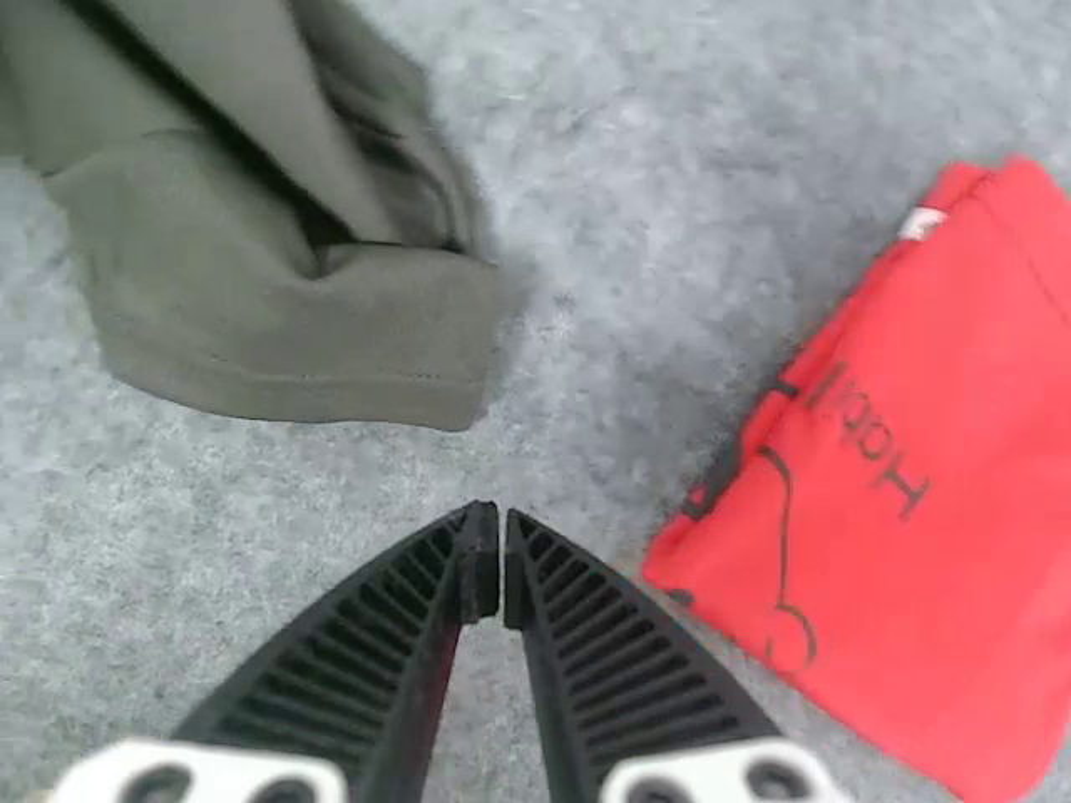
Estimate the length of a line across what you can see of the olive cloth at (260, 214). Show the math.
Actual span ≈ 10.4 cm
Edges: (69, 214), (472, 214)
Span in pixels = 472 - 69 = 403 px
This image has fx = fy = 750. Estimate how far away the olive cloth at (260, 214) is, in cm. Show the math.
Depth = focal length * actual span / span in pixels = 750 * 10.4 / 403 = 19.4 cm
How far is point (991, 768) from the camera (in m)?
0.246
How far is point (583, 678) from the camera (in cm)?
9.2
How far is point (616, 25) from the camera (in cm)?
22.5
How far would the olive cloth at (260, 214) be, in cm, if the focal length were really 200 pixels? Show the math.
Depth = focal length * actual span / span in pixels = 200 * 10.4 / 403 = 5.2 cm
